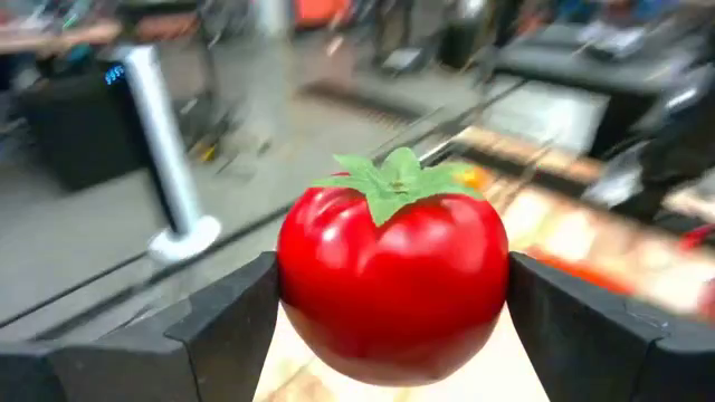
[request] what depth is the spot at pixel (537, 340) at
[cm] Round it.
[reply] 9 cm.
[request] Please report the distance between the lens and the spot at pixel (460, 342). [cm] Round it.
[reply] 9 cm.
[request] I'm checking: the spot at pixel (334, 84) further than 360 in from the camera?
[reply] No.
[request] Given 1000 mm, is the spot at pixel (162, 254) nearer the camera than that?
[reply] No.
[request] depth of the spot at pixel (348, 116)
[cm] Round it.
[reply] 325 cm.
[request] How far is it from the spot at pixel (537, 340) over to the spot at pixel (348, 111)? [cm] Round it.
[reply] 339 cm.
